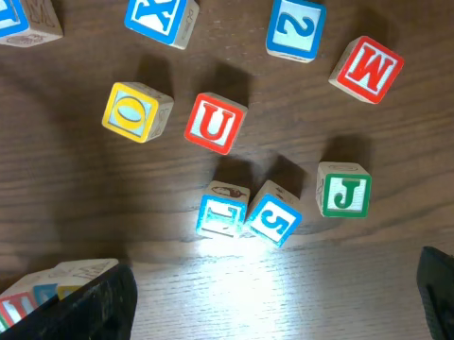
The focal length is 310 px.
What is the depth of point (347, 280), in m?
0.25
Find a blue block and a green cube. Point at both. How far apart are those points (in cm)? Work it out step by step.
Blue block: pixel (298, 19), depth ≈ 17.2 cm
Green cube: pixel (343, 182), depth ≈ 19.7 cm
Offset in the image plane ≈ 9.8 cm
Depth offset = 19.7 − 17.2 = 2.5 cm
Straight-line distance = √(offset in the image plane² + depth offset²) = √(9.8² + 2.5²) = 10.1 cm
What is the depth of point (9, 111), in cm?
22.1
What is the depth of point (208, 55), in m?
0.21
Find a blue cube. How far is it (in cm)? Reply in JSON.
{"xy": [161, 19], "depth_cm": 17.4}
